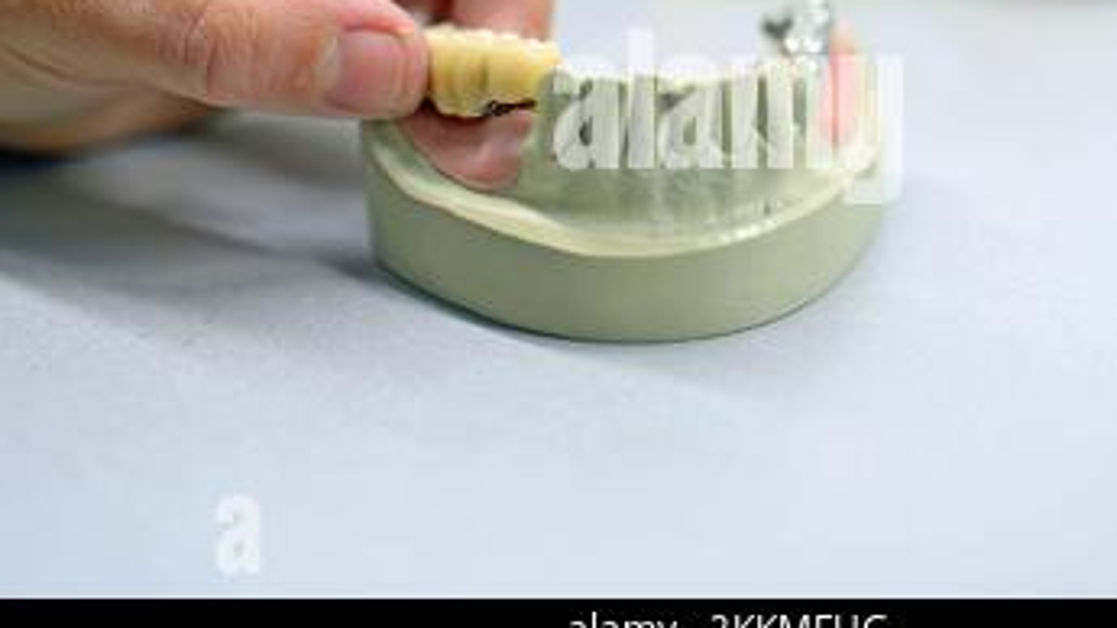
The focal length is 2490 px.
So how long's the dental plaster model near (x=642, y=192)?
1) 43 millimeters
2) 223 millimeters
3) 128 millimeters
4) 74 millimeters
4
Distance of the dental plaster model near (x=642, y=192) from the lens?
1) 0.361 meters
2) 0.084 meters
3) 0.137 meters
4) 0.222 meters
1
